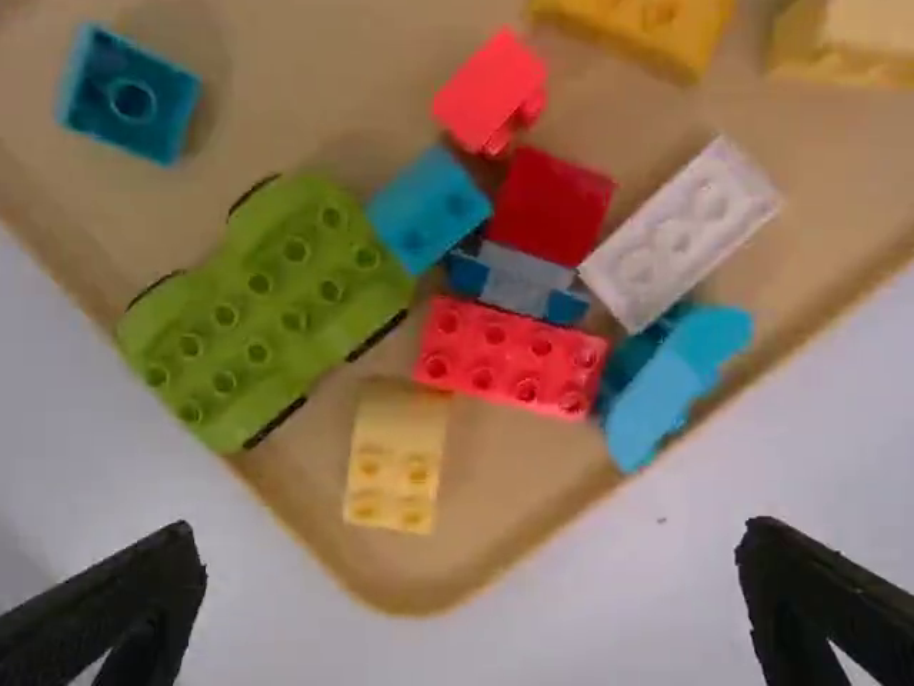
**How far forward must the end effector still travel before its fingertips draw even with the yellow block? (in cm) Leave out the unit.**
8.7

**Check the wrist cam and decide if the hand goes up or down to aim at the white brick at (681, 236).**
up

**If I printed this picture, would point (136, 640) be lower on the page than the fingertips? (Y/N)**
Y.

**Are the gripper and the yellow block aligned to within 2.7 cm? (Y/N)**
N.

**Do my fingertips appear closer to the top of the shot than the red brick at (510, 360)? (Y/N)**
N.

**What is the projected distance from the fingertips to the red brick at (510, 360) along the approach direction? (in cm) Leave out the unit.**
10.3

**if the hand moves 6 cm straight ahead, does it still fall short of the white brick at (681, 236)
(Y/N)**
Y.

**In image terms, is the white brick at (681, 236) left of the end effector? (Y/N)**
N.

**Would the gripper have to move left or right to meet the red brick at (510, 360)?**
right

